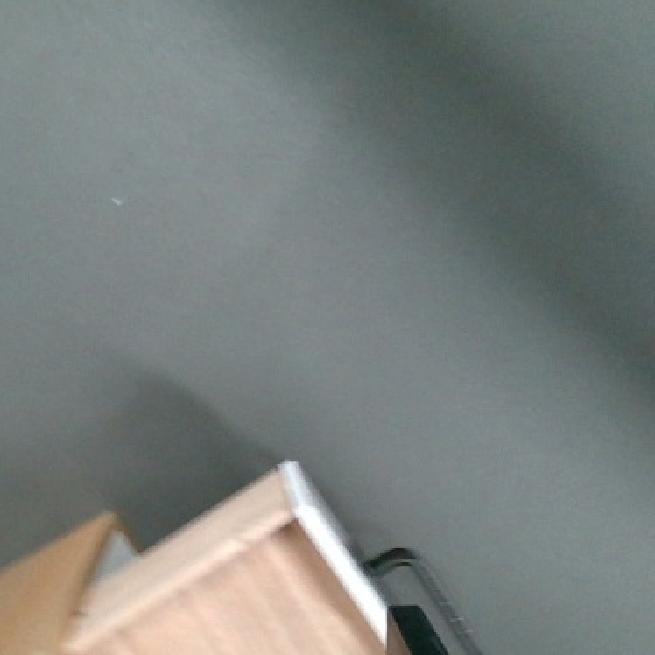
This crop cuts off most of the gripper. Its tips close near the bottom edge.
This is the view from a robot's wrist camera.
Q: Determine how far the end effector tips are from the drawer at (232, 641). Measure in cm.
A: 32.0
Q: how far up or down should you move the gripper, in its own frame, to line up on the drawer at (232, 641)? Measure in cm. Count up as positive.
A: -13.3
